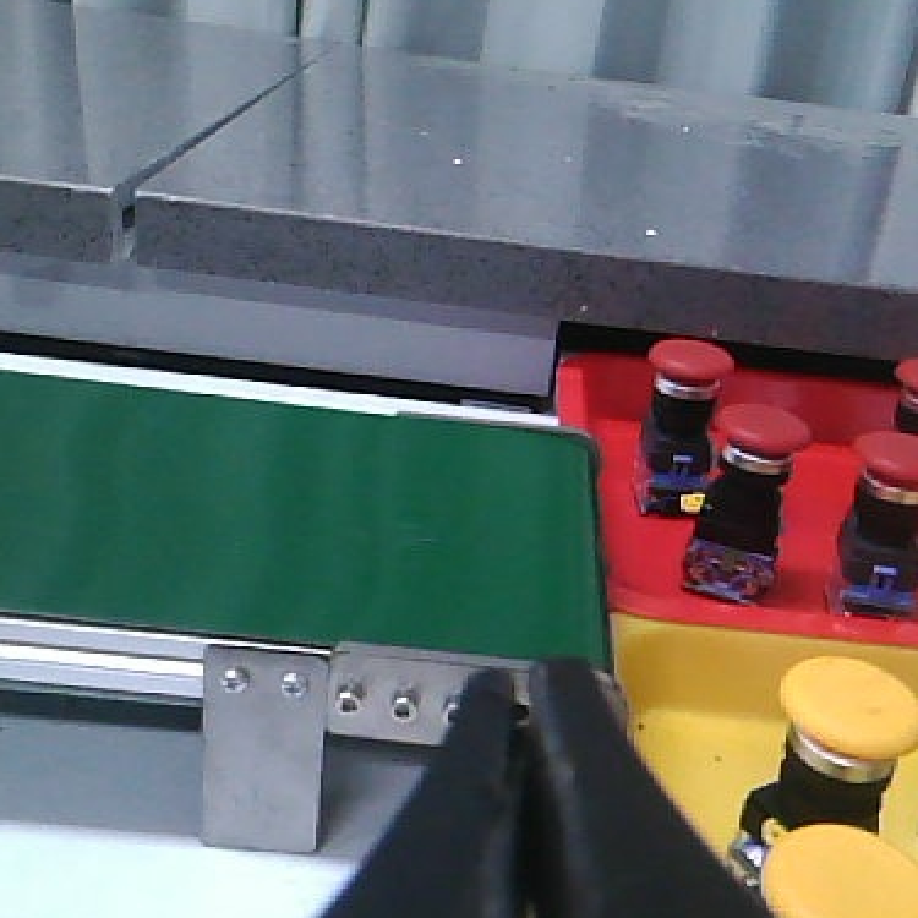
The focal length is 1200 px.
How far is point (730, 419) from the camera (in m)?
0.47
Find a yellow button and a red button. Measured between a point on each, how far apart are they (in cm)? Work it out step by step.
Yellow button: pixel (840, 887), depth ~ 25.8 cm
Red button: pixel (765, 432), depth ~ 46.8 cm
Offset in the image plane ~ 10.0 cm
Depth offset = 46.8 - 25.8 = 21.0 cm
Total distance = sqrt(offset in the image plane**2 + depth offset**2) = sqrt(10.0**2 + 21.0**2) = 23.3 cm
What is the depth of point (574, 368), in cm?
63.2
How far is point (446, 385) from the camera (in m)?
0.66
